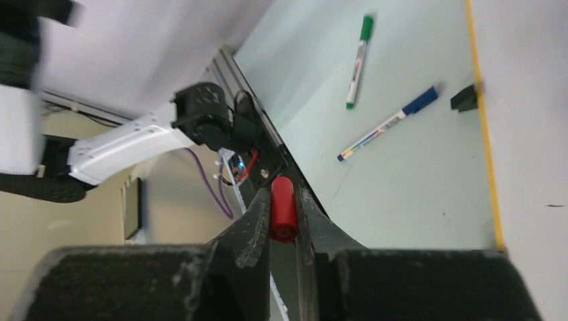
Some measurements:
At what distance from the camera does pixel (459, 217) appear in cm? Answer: Approximately 28.0cm.
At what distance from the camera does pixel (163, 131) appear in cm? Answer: Approximately 41.9cm.
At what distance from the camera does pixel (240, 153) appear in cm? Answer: Approximately 49.8cm.
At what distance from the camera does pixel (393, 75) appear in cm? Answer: Approximately 36.8cm.
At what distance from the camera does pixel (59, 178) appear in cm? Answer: Approximately 42.9cm.
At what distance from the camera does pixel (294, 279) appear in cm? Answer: Approximately 38.6cm.
